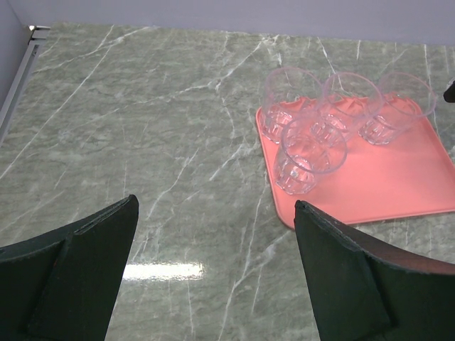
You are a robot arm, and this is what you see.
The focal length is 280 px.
[request] Left or right of the gripper: the tray at (x=398, y=185)?
[reply] right
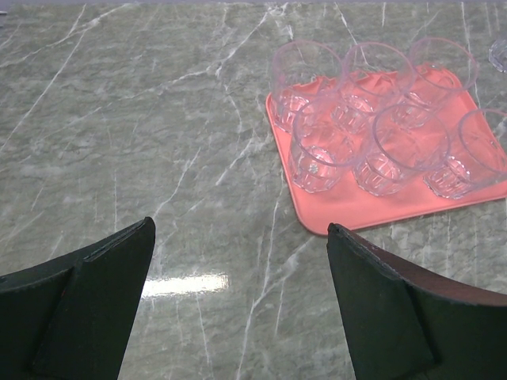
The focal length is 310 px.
[request] Left or right of the gripper: the tray at (x=356, y=212)?
[reply] right
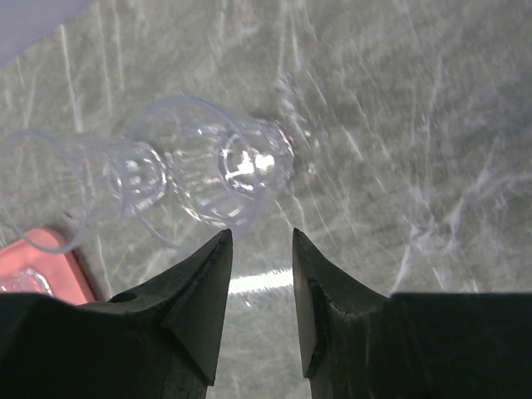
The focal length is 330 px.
[request] Left or right of the gripper: the tray at (x=41, y=266)?
[reply] left
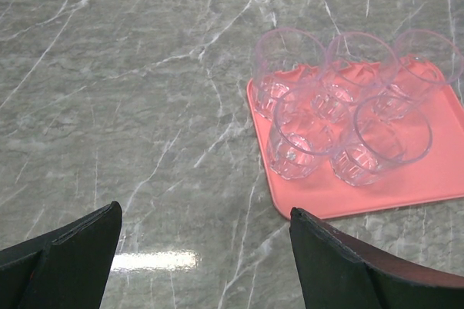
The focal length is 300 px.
[request] Left or right of the gripper: the tray at (x=433, y=175)?
[reply] right
